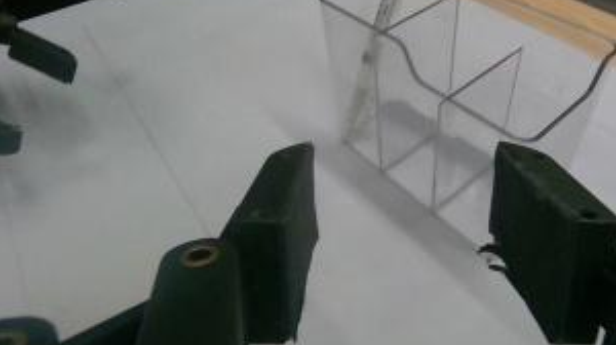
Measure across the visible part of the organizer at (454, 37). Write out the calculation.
Real span ≈ 13.1 cm
Edges: (328, 51), (573, 153)
Span in the image = √((573 - 328)² + (153 - 51)²) = 265 px
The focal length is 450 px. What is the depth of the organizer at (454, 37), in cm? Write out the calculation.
Depth = focal length · real span / span in the image = 450 · 13.1 / 265 = 22.2 cm
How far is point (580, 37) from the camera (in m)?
0.189
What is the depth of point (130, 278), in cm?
23.3
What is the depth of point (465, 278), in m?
0.221
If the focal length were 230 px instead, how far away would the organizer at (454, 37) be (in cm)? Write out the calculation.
Depth = focal length · real span / span in the image = 230 · 13.1 / 265 = 11.4 cm
